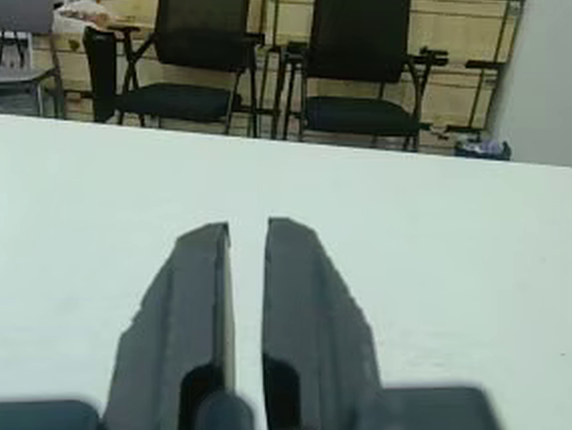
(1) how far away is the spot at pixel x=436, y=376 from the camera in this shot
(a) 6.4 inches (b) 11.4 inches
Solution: (b)
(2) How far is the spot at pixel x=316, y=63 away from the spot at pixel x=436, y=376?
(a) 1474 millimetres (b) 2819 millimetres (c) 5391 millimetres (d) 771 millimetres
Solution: (b)
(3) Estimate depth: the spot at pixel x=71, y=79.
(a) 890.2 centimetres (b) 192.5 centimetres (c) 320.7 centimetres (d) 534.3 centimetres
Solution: (c)
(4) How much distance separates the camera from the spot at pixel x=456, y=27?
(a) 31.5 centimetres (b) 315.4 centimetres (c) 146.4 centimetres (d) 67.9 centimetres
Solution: (b)
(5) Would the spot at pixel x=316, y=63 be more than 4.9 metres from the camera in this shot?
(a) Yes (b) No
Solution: (b)
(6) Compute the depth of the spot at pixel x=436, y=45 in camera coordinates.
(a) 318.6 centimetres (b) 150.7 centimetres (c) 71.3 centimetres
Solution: (a)
